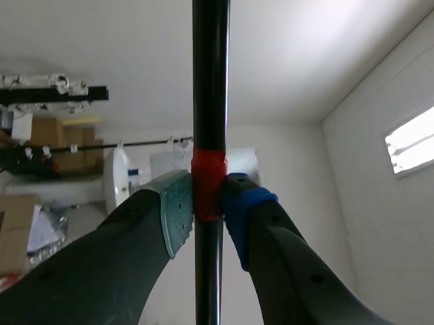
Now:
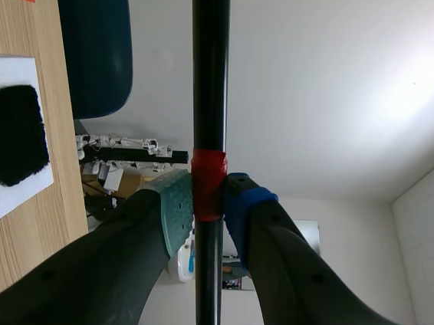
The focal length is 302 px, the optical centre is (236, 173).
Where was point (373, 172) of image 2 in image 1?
[304, 93]
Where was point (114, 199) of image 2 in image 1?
[28, 149]
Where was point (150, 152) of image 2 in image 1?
[61, 91]
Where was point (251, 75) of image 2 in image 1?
out of view
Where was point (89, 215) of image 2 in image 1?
[0, 170]
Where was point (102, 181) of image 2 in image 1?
[8, 130]
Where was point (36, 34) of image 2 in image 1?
out of view
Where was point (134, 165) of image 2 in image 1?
[44, 107]
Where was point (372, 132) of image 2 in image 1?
[302, 50]
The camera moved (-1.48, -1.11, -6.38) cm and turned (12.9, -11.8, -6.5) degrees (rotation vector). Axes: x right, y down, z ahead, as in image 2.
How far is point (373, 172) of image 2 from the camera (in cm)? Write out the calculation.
Same point in image 1: (304, 93)
Lens distortion: small
With the camera's turn undone = (304, 93) rotated by (-12.9, 11.8, 6.5) degrees = (376, 172)
Disparity in x = 376 - 373 = 3 px, too small to triangulate
Depth ~ 227.1 cm
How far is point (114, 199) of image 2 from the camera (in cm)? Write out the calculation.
Same point in image 1: (28, 149)
Lens distortion: small
With the camera's turn undone = (28, 149) rotated by (-12.9, 11.8, 6.5) degrees = (109, 199)
Disparity in x = 109 - 114 = -5 px, too small to triangulate
Depth ~ 193.5 cm
